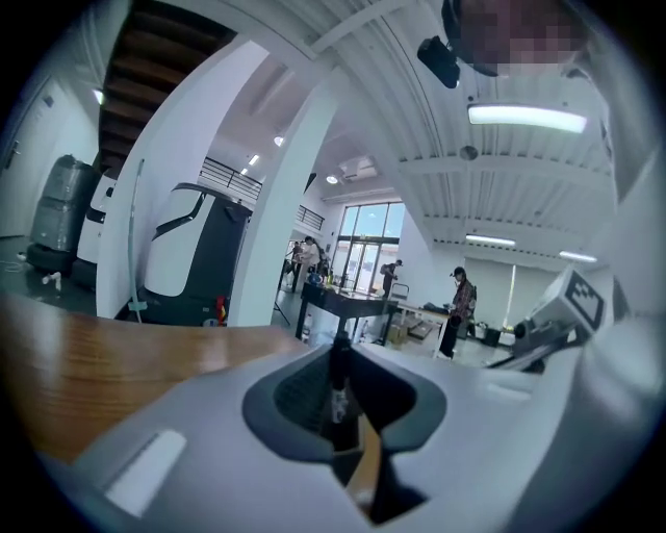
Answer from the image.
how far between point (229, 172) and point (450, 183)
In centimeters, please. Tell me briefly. Taking depth into account, point (229, 172) and point (450, 183) are 663.2 cm apart.
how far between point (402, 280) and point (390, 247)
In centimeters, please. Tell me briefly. Taking depth into account, point (402, 280) and point (390, 247) are 137.7 cm apart.
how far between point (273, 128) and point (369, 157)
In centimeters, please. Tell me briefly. Taking depth into account, point (273, 128) and point (369, 157) are 341.6 cm apart.
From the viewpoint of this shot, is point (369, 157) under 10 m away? yes
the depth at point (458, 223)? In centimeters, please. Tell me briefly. Relative to the camera, point (458, 223) sits at a depth of 298.2 cm.
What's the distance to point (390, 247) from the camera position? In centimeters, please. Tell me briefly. In this image, the depth of point (390, 247) is roughly 566.3 cm.
